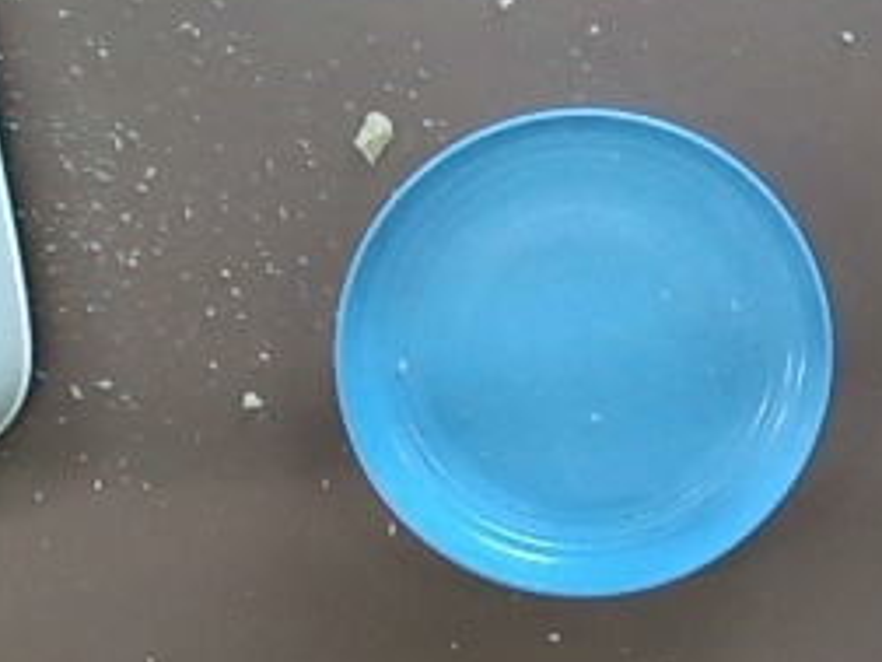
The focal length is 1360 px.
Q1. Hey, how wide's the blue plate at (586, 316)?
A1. 197 millimeters.

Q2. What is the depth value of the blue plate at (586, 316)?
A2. 555 millimeters.

